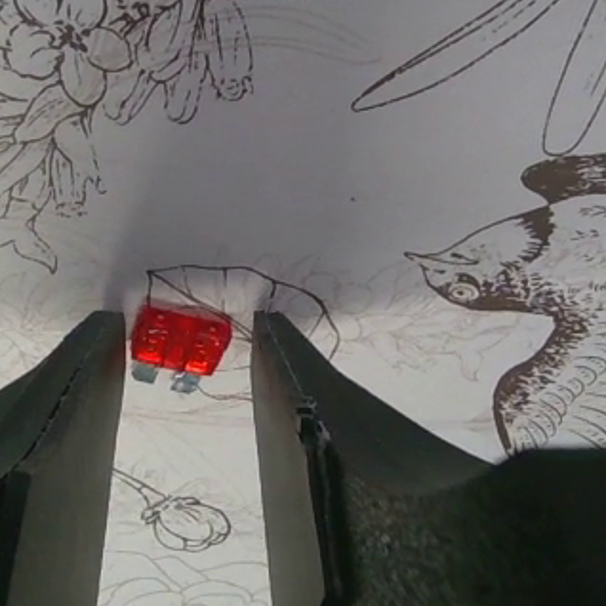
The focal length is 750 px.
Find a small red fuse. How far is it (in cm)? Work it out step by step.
Pixel: (178, 338)
Endpoints: (171, 370), (189, 306)
Apparent size = √((189 − 171)² + (370 − 306)²) = 66 px
True size ≈ 1.3 cm
Distance from the camera = focal length × true size / apparent size = 750 × 1.3 / 66 = 14.8 cm
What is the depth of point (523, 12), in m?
0.12
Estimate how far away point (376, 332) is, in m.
0.15
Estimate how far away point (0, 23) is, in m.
0.12
